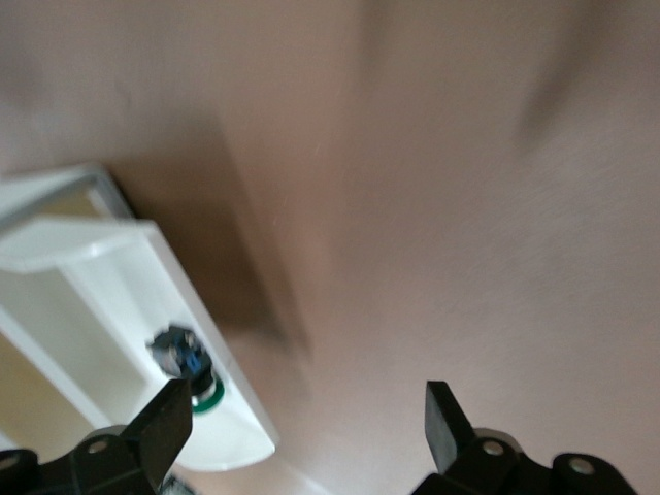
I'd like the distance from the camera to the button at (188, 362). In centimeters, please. 34.2 centimeters.
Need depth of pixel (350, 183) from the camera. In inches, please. 10.5 inches.
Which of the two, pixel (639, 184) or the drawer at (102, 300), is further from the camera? The drawer at (102, 300).
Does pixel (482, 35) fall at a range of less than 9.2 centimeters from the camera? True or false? False.
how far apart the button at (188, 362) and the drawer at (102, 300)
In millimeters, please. 175 millimeters.
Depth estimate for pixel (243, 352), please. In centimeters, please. 50.2 centimeters.
